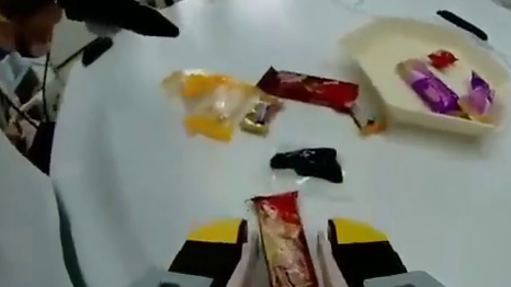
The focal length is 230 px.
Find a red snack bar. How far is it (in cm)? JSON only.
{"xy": [333, 93], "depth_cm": 21.2}
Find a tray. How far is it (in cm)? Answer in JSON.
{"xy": [385, 43], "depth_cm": 27.6}
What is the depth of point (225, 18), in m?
0.415
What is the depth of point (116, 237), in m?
0.131
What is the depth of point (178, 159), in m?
0.186
